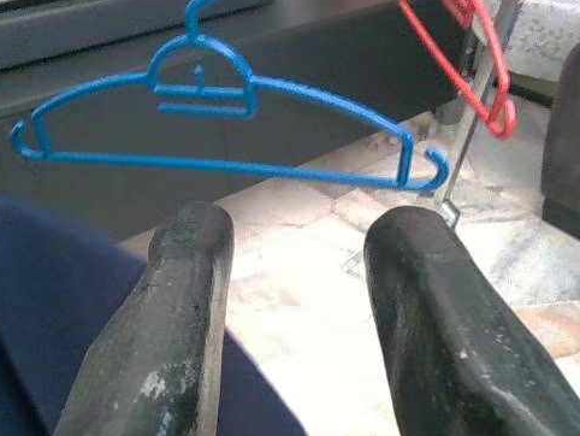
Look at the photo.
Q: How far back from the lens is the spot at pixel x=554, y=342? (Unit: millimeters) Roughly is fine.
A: 980 millimetres
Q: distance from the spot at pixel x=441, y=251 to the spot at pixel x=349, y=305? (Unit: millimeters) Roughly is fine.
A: 1001 millimetres
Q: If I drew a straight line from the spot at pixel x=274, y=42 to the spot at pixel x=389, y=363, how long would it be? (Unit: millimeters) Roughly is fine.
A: 872 millimetres
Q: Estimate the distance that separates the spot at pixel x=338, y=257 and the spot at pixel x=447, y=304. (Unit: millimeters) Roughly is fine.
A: 1115 millimetres
